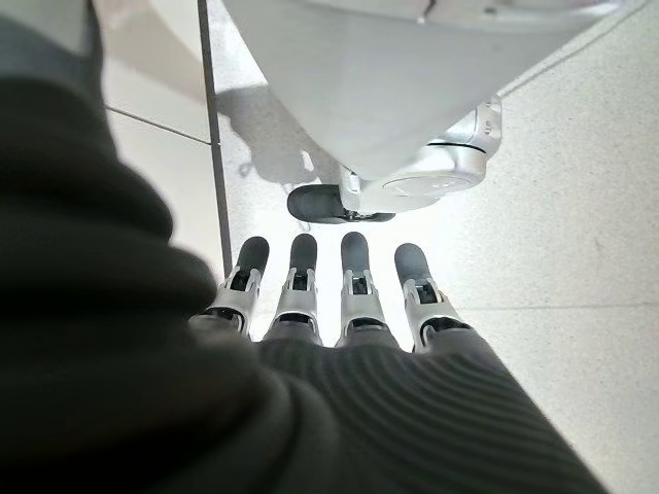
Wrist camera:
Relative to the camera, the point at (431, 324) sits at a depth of 8.1 cm.
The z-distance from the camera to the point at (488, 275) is 52.4 cm.
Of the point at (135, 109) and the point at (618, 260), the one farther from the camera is the point at (618, 260).
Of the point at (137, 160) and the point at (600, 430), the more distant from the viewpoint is the point at (600, 430).
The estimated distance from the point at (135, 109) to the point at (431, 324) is 33.7 cm.
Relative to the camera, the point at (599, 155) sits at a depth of 49.5 cm.
